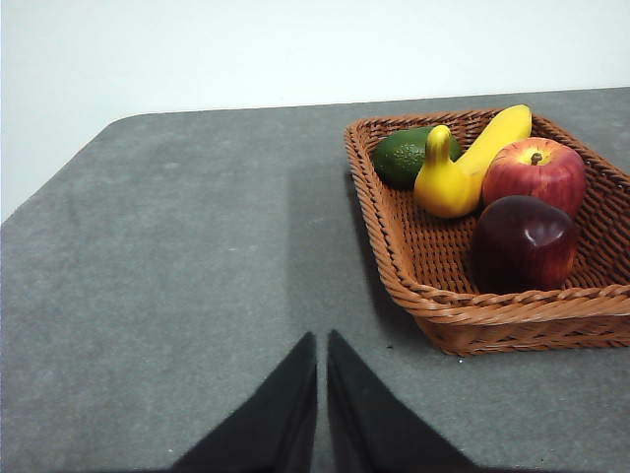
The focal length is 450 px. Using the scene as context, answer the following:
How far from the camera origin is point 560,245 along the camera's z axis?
0.842 ft

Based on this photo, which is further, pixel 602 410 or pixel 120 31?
pixel 120 31

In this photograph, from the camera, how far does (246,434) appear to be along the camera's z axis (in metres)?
0.075

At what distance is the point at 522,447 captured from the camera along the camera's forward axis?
0.724ft

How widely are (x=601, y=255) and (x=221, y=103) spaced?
56.7cm

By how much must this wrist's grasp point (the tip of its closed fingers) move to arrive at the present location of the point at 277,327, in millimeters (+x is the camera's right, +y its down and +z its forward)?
(-31, 31, 174)

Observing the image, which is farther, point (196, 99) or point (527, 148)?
point (196, 99)

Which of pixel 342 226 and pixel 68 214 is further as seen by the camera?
pixel 68 214

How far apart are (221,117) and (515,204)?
0.516 meters

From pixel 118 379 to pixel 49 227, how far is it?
0.223 metres

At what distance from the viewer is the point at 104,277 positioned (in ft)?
1.151

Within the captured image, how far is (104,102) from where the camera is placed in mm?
686

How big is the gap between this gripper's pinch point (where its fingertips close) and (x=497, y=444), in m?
0.150

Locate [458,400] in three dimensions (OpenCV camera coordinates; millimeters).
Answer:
(74, 89, 245)

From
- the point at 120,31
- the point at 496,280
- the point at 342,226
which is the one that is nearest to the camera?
the point at 496,280

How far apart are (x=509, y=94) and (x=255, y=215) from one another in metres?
0.513

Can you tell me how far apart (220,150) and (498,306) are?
1.425 feet

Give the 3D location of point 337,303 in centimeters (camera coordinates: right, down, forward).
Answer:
(1.0, 4.6, 31.5)

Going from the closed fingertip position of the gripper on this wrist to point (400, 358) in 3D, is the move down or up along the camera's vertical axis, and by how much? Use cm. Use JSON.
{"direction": "down", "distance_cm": 4.4}

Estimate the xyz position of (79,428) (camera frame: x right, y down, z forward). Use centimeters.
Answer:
(-13.0, 10.2, 24.0)

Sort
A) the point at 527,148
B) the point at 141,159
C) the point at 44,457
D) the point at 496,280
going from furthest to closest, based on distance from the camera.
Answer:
1. the point at 141,159
2. the point at 527,148
3. the point at 496,280
4. the point at 44,457

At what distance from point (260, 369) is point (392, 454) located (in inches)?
8.28

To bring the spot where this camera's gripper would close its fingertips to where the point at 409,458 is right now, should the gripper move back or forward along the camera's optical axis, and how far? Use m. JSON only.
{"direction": "back", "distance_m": 0.055}

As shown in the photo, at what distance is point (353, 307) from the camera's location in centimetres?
31.0

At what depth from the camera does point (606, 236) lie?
0.317m

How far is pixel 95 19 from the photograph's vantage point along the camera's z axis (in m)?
0.625

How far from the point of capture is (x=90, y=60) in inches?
25.70
